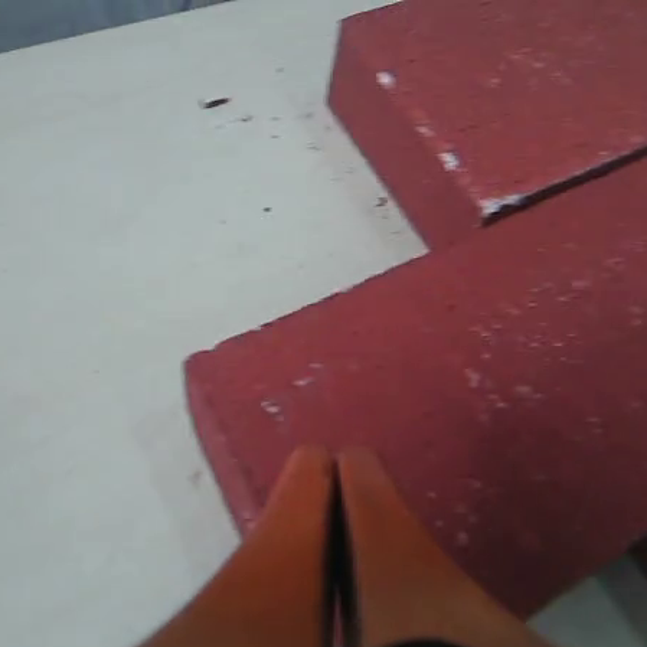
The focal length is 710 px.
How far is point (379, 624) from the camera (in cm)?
6.8
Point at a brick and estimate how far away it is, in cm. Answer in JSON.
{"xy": [558, 378], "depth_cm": 24.4}
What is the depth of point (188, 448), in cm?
26.3
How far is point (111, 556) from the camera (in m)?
0.241
